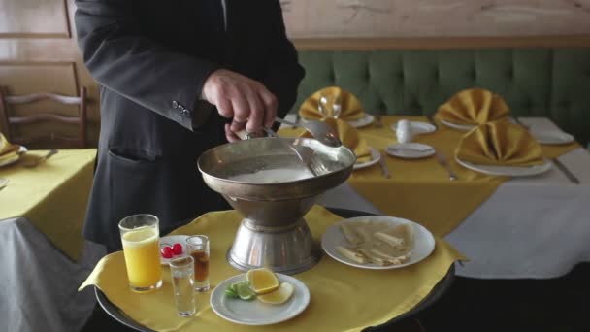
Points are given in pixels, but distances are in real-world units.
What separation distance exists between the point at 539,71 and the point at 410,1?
70cm

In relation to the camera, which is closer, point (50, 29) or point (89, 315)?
point (89, 315)

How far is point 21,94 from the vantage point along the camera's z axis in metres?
3.17

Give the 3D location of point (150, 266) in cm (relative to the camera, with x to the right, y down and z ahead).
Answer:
(-23, 16, 91)

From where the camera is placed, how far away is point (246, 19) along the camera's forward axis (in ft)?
4.40

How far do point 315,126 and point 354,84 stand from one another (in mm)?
1734

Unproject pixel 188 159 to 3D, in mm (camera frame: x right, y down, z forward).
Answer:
(-244, -14, 1314)

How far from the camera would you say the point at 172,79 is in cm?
105

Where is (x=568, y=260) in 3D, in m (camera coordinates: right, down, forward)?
(0.74, 0.25, 1.54)

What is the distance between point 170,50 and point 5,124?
7.93 feet

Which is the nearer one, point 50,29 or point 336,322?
point 336,322

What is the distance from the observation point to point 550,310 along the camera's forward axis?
2.05m

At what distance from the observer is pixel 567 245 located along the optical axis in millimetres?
1526

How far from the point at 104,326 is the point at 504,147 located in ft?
4.92

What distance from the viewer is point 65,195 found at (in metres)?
1.76

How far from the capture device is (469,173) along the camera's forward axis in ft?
5.26

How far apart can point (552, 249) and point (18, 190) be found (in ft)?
5.00

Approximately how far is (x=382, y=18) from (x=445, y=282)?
2.21 m

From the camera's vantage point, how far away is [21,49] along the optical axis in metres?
3.11

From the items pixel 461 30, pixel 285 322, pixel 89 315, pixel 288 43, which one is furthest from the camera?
pixel 461 30

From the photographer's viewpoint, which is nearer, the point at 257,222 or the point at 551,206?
the point at 257,222

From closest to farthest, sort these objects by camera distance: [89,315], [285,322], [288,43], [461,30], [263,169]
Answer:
[285,322] → [263,169] → [288,43] → [89,315] → [461,30]

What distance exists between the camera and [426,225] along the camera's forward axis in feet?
5.17
